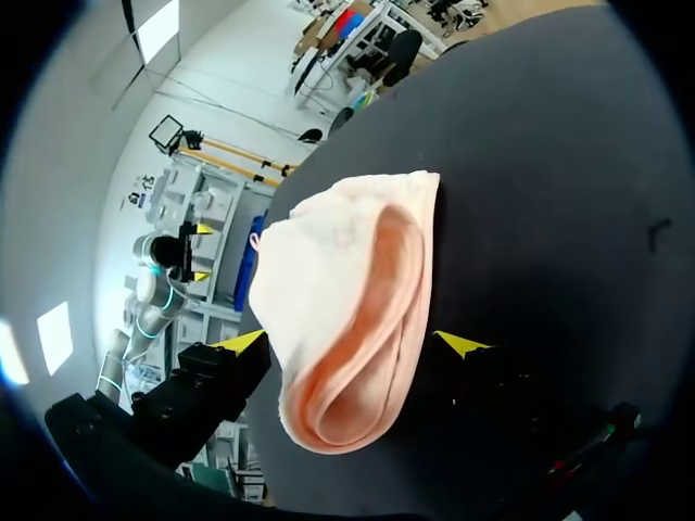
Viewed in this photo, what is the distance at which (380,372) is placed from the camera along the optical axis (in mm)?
116

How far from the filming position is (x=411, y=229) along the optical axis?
12.7 centimetres

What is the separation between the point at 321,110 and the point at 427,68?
9.450 ft

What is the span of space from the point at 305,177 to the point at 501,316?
462 millimetres

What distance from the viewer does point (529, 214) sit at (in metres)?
0.08

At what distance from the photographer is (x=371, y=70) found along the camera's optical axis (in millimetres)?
2140

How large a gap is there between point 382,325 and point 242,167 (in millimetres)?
2462

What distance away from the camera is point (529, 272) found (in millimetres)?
78

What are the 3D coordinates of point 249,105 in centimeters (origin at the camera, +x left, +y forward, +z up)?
(122.4, 206.7, 180.2)

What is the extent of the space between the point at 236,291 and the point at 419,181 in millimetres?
2328

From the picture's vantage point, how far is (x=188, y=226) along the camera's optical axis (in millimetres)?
450

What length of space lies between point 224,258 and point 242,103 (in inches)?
72.21

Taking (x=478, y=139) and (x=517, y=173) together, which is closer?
(x=517, y=173)

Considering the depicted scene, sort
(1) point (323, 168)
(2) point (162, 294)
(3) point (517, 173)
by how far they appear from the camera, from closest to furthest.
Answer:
(3) point (517, 173), (1) point (323, 168), (2) point (162, 294)

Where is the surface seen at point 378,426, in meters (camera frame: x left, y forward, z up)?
(-0.015, 0.108, -0.099)

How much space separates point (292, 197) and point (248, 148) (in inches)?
88.07

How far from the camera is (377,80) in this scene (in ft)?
6.99

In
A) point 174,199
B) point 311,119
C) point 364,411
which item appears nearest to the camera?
point 364,411

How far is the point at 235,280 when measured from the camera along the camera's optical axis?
219.7 cm

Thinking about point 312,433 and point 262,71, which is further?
point 262,71

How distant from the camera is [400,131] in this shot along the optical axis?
19.6 cm

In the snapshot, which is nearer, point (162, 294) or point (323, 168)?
point (323, 168)

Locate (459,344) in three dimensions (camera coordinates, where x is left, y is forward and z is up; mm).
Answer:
(-46, 85, -37)
